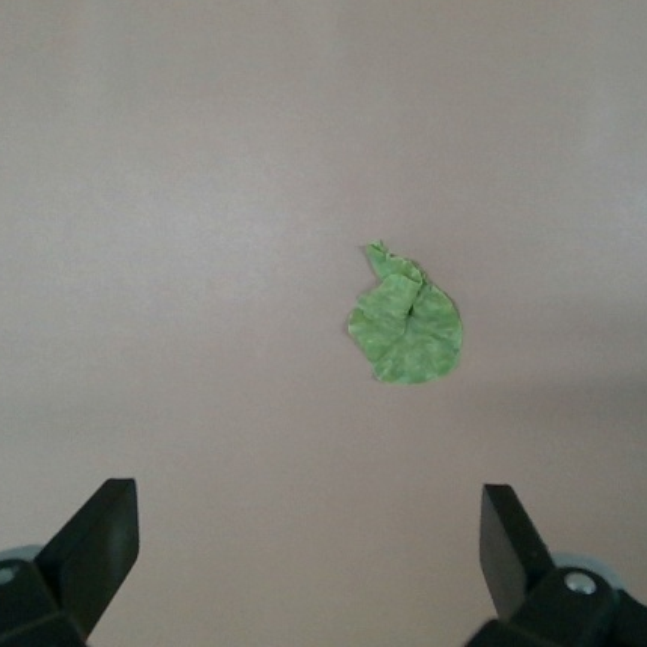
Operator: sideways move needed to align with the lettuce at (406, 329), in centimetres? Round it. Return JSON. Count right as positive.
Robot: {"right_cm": 7}
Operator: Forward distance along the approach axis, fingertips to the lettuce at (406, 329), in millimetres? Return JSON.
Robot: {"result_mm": 420}
